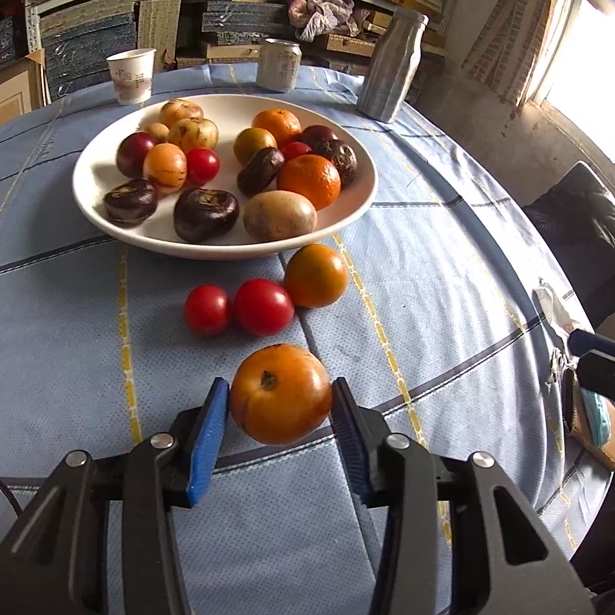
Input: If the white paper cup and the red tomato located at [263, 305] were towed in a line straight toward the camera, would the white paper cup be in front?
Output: No
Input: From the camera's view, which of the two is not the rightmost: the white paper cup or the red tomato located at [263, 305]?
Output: The white paper cup
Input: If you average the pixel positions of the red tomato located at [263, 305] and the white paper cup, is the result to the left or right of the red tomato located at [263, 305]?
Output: Left
